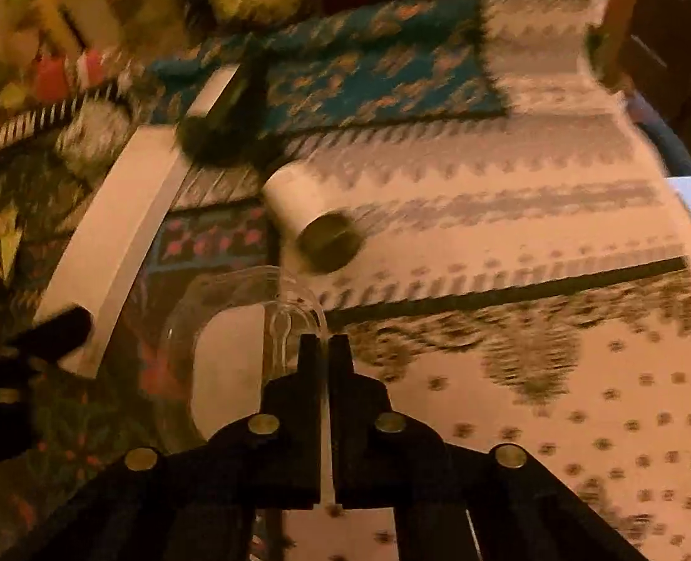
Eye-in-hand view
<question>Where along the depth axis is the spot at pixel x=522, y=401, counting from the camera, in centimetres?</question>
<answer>That's 13.8 centimetres.</answer>
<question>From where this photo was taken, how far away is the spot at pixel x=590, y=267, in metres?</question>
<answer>Approximately 0.156 metres.</answer>
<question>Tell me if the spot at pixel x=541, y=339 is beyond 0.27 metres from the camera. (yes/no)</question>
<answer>No.</answer>
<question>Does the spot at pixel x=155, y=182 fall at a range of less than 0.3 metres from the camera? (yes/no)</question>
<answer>Yes.</answer>
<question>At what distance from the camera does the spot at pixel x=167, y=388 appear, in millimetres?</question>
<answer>The camera is 152 millimetres from the spot at pixel x=167, y=388.</answer>
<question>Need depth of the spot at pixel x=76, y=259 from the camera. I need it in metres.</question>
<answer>0.172 metres.</answer>
